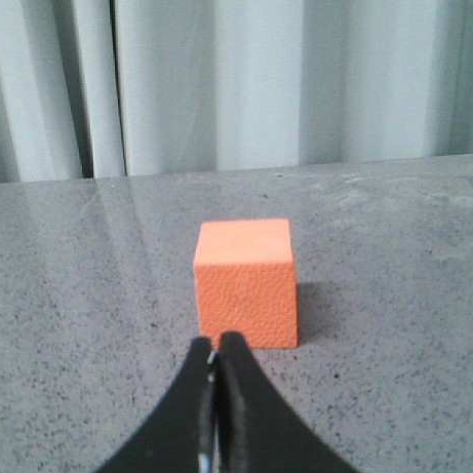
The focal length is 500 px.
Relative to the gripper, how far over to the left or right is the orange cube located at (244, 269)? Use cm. right by 1.3
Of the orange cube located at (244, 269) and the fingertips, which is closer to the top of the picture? the orange cube located at (244, 269)
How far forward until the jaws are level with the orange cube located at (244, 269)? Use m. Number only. 0.166
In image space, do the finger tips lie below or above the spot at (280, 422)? above
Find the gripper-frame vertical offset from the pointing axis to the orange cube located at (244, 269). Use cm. down by 4.9
